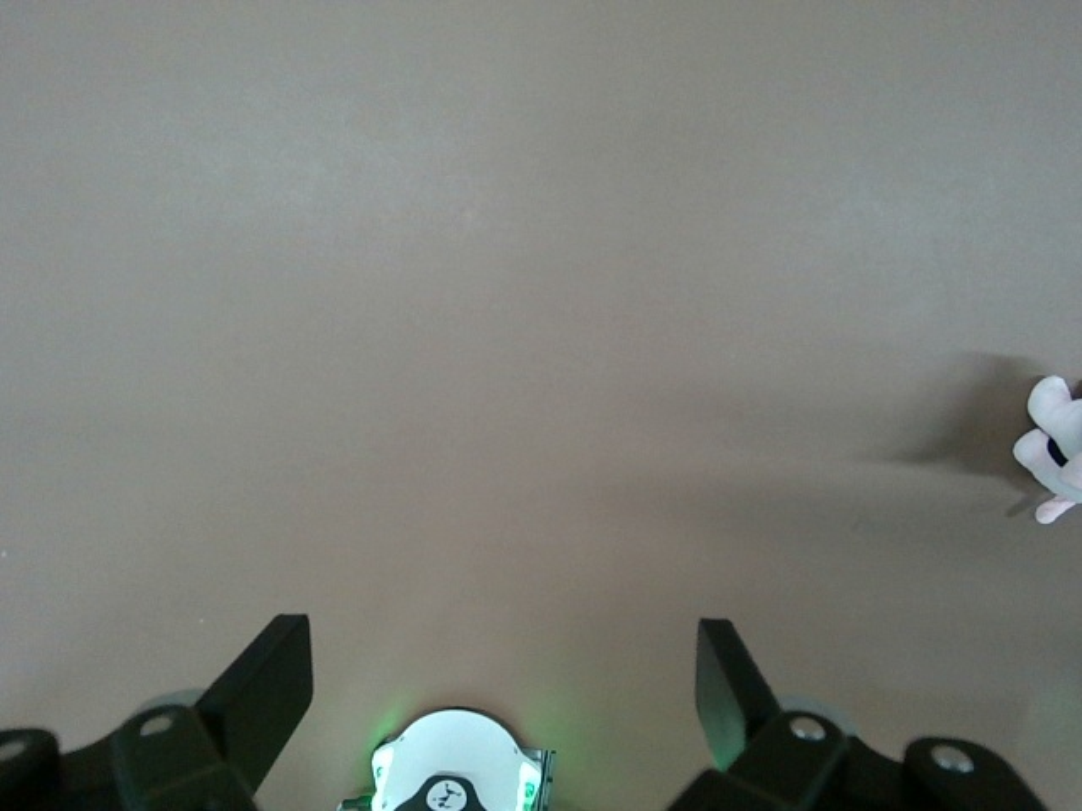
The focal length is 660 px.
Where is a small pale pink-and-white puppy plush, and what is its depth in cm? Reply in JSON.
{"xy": [1057, 414], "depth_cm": 58.5}
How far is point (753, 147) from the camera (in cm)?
58.0
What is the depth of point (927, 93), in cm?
56.8
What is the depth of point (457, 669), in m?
0.699
